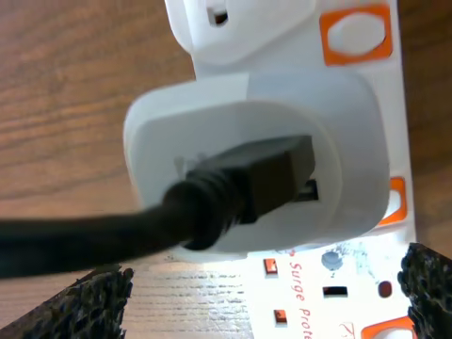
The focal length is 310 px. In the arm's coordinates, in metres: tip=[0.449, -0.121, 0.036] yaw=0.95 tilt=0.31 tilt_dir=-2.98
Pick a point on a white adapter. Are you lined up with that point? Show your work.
White adapter: pixel (199, 117)
Spot straight below the gripper: (262, 250)
Gap right in the image ≈ -0.009 m
Gap up in the image ≈ 0.050 m
Image right, in the arm's axes = (cos(yaw), sin(yaw)) = (cos(0.95), sin(0.95)) = (0.582, 0.813)
Image up, in the arm's axes = (-sin(yaw), cos(yaw)) = (-0.813, 0.582)
Move = gap right × image right + gap up × image up = -0.009 × (0.582, 0.813) + 0.050 × (-0.813, 0.582) = (-0.046, 0.022) m
Goal = tip + move = (0.449, -0.121) + (-0.046, 0.022) = (0.403, -0.099) m
Length of the move = √((-0.046)² + 0.022²) = 0.051 m
Lined up (within 0.02 m)? 0.051 ≥ 0.02, so no
